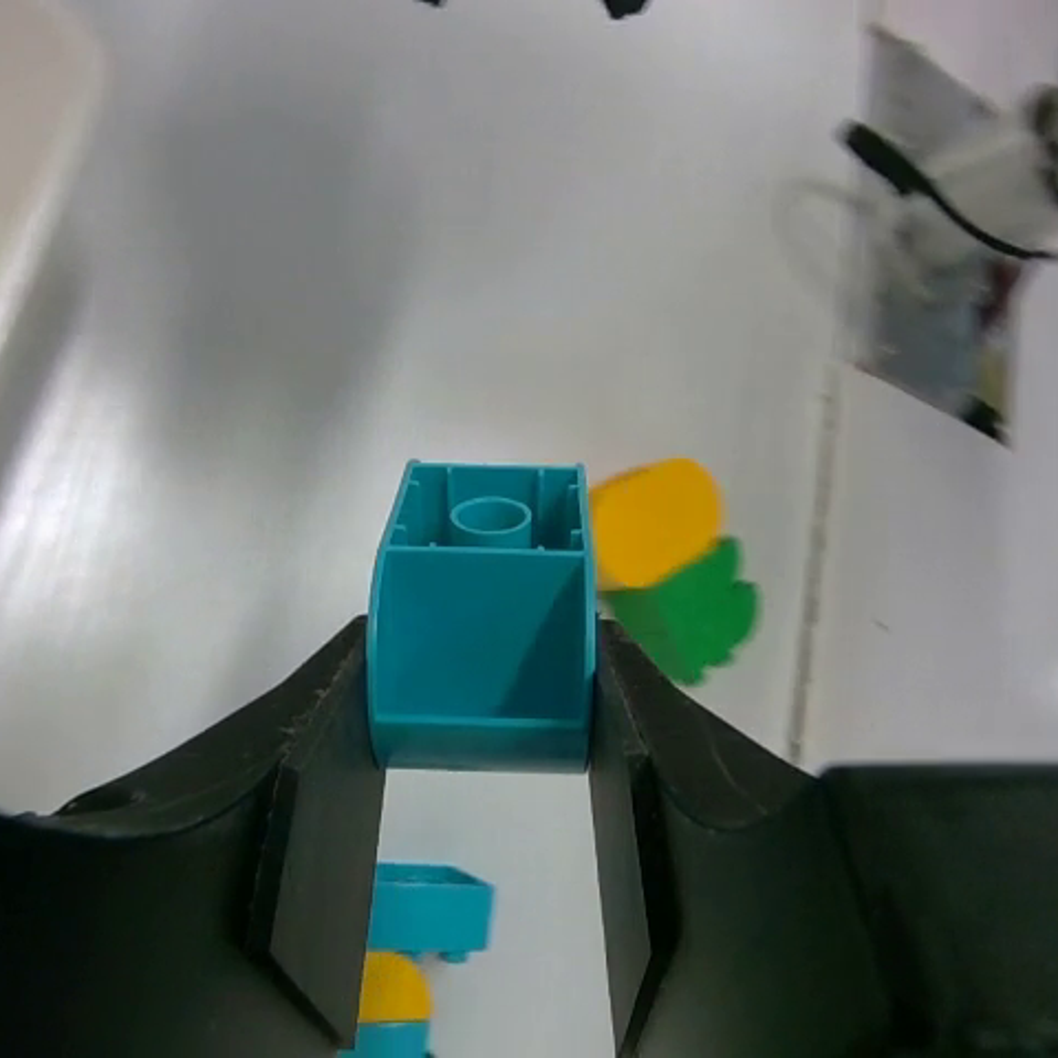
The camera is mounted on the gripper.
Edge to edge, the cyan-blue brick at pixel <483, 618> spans 3.2 cm.
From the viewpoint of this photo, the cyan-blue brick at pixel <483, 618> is 12.4 cm away.
